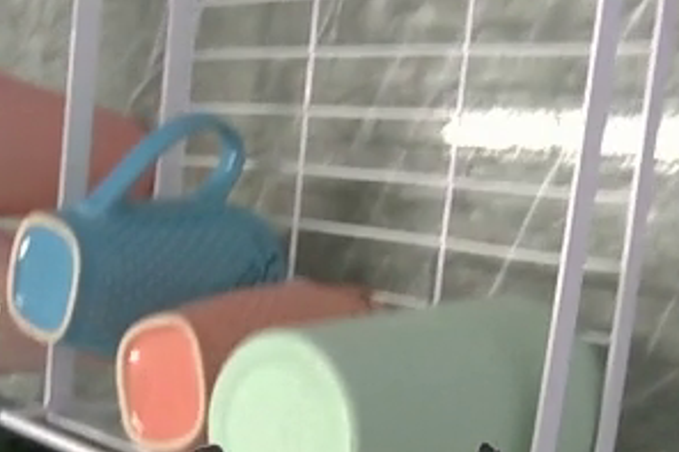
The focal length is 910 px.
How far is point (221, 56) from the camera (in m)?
0.51
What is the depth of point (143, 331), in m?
0.33
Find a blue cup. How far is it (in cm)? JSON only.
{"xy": [102, 262], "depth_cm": 36.3}
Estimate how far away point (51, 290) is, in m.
0.37
